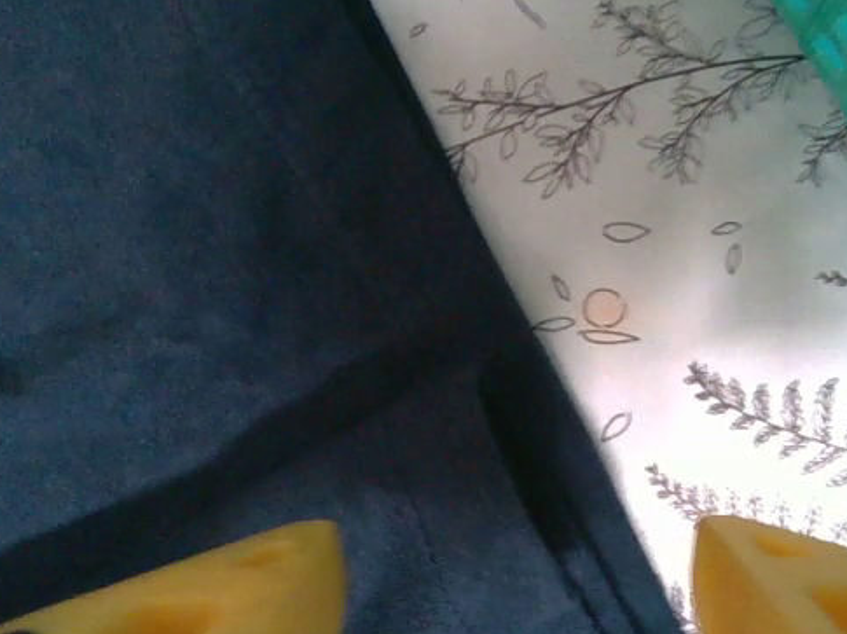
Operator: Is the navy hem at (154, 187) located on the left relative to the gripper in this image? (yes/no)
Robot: Yes
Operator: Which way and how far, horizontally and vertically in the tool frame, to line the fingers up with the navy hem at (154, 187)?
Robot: 0.066 metres to the left; 0.036 metres up
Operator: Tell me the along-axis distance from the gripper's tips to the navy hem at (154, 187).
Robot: Around 0.052 metres
